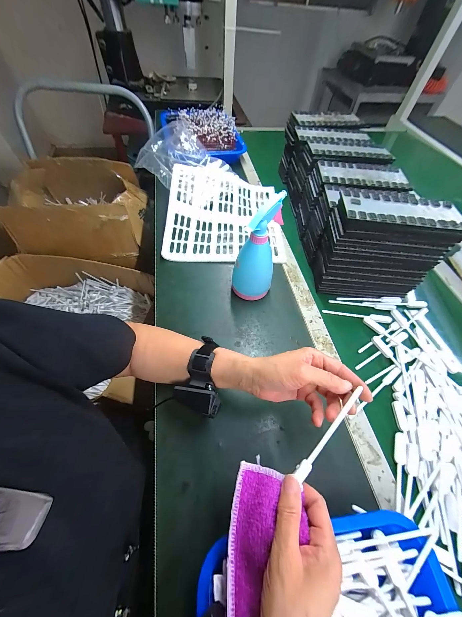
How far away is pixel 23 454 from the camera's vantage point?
171 mm

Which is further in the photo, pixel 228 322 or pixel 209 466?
pixel 228 322

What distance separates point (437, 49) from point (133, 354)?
5.403 ft

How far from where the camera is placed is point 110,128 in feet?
3.364

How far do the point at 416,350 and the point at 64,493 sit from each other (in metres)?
0.556

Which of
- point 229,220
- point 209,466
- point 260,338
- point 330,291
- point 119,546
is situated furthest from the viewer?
point 229,220

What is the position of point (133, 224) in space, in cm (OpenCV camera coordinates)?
(-34.9, -30.5, 81.1)

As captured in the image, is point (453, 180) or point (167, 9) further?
point (453, 180)

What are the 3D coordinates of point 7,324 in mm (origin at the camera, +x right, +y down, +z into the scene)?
(-189, 13, 194)

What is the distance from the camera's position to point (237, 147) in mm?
760

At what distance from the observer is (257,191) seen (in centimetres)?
66.0

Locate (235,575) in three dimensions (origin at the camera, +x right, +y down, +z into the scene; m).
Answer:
(0.005, 0.249, 0.211)

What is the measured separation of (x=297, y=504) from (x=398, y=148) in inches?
59.41

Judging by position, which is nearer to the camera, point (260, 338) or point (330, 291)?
point (260, 338)

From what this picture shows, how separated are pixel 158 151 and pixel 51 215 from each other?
1.230ft

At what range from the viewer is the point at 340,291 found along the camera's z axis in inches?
19.32

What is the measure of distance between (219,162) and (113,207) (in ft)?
1.173

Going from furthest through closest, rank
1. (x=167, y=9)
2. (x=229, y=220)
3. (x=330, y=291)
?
1. (x=167, y=9)
2. (x=229, y=220)
3. (x=330, y=291)

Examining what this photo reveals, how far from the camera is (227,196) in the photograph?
0.642 meters

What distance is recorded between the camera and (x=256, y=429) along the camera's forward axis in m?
0.355

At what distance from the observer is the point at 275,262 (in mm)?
540

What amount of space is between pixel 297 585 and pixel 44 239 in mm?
955

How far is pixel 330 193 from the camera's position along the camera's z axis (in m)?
0.450
